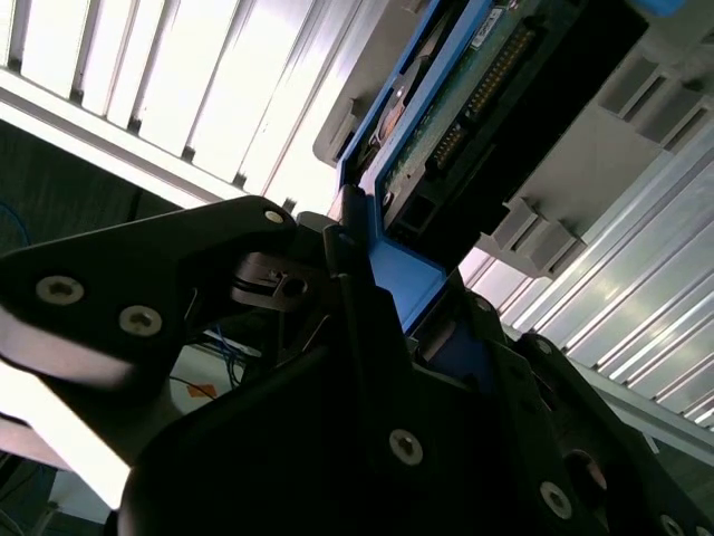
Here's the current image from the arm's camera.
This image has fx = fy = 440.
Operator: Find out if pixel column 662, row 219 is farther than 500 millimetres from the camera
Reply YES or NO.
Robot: NO
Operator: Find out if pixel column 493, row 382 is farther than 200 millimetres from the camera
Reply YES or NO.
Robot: NO
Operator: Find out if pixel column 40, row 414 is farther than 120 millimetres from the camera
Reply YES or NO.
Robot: NO
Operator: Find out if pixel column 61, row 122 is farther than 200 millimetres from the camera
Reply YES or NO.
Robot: YES
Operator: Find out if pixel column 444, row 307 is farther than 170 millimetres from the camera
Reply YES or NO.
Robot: NO
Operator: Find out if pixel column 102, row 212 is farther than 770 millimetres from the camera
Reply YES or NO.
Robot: YES
